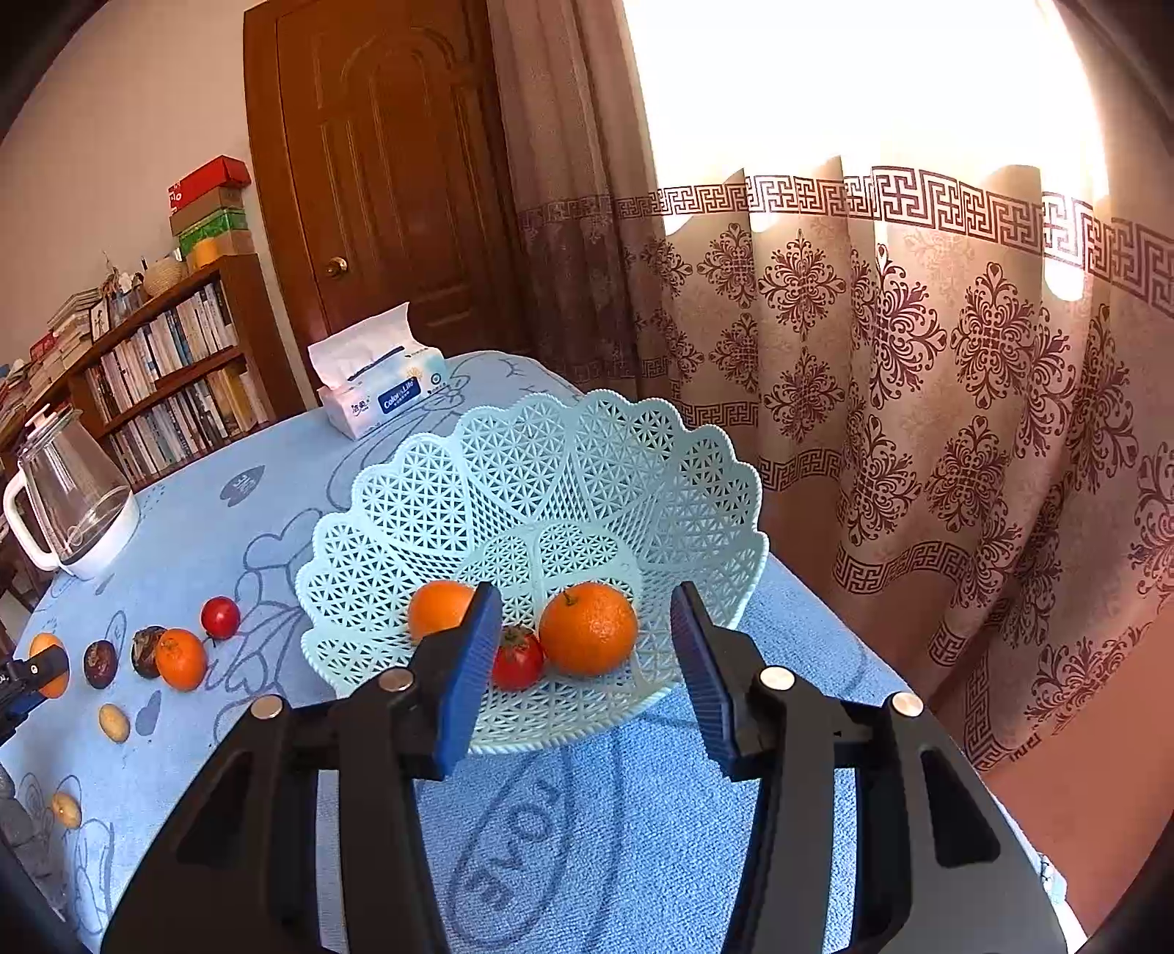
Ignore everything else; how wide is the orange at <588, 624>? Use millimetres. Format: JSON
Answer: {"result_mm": 39}
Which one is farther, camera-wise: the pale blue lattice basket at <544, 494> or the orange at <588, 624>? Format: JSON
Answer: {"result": "pale blue lattice basket"}
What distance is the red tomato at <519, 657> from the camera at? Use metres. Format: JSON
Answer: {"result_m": 0.168}
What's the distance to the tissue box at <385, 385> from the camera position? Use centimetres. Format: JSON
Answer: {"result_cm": 41.7}
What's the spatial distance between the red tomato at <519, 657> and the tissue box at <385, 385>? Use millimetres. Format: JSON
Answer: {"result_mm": 346}
